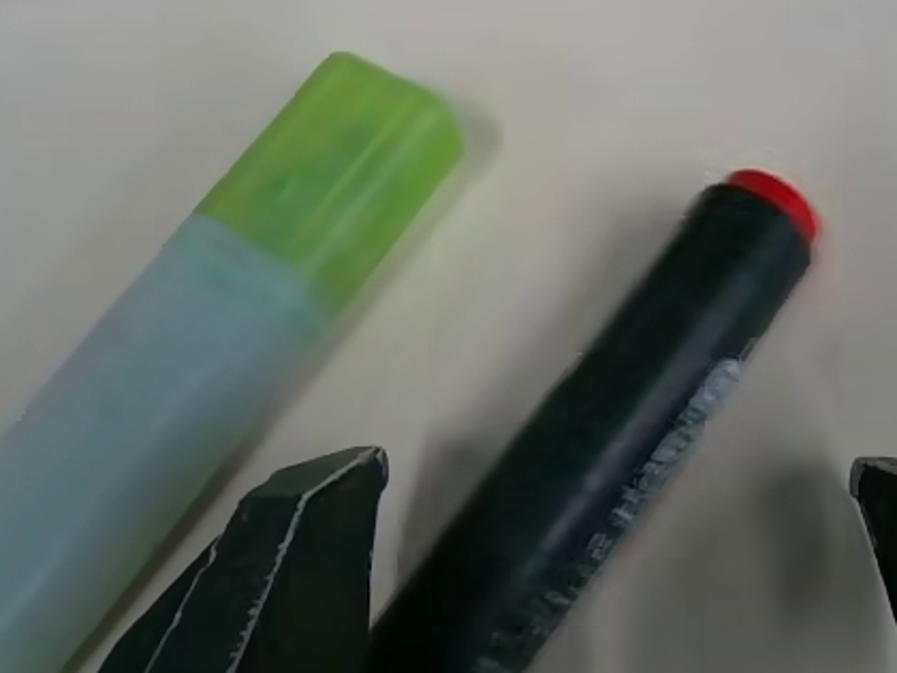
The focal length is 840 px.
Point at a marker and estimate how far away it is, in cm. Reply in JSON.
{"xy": [455, 637], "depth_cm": 9.6}
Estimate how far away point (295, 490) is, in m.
0.077
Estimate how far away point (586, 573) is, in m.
0.107
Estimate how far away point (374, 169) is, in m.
0.127
